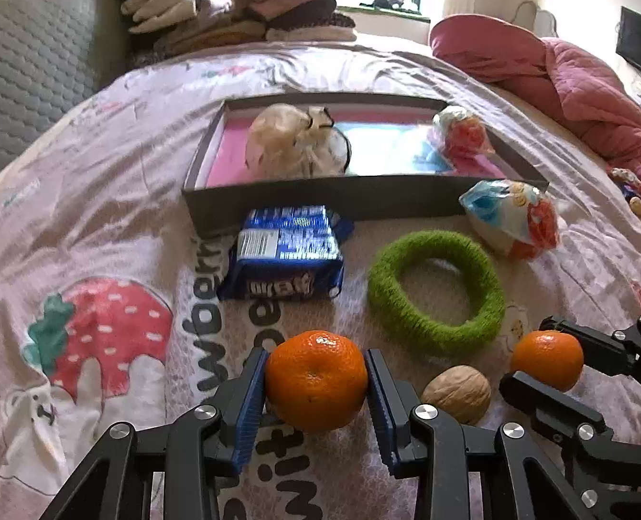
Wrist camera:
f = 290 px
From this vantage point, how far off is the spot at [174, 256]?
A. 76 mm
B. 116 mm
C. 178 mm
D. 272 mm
C
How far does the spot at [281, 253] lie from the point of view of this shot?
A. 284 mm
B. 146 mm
B
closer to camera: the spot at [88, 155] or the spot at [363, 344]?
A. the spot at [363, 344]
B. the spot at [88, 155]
A
